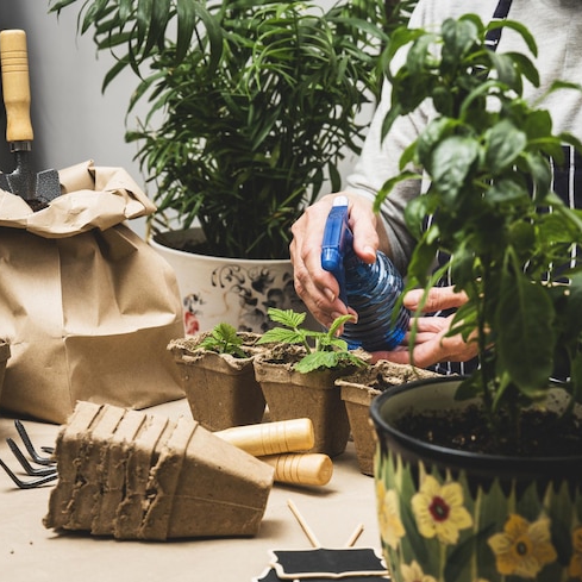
Query: the depth at the garden trowel? Tell me briefly.
Result: Looks like 4.7 ft.
Query: Find which of the spot at [401, 493] and the patterned flower pot @ [226, 285] lies farther from the camera. Answer in a sentence.
Result: The patterned flower pot @ [226, 285] is more distant.
Query: Between the spot at [294, 104] and the peat pot @ [219, 382], which is nearer the lens? Answer in a sentence.
Result: The closer one is the peat pot @ [219, 382].
Query: What's farther from the viewpoint: the spot at [137, 485] or the blue spray bottle? Answer in a sentence.
Result: That would be the blue spray bottle.
